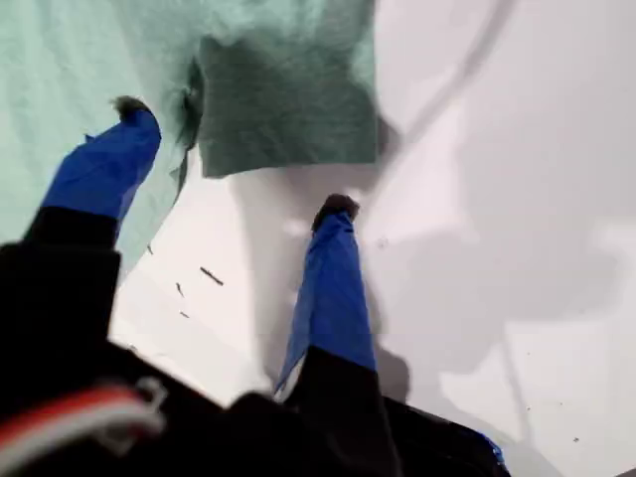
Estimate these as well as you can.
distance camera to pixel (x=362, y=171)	21.2 cm
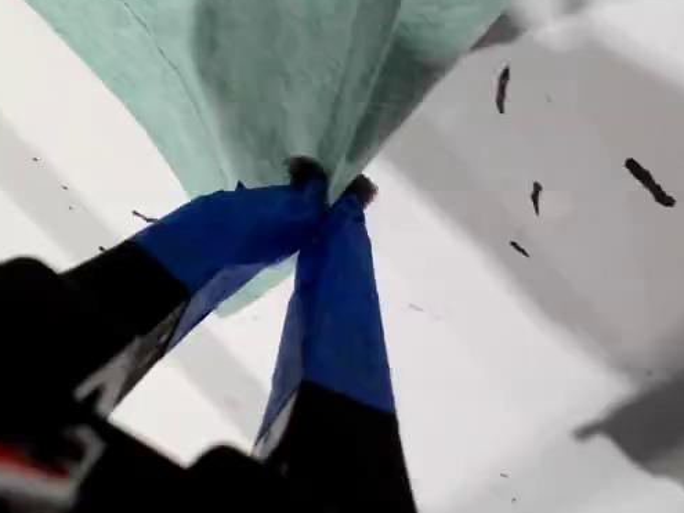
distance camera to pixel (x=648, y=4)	12.9 cm
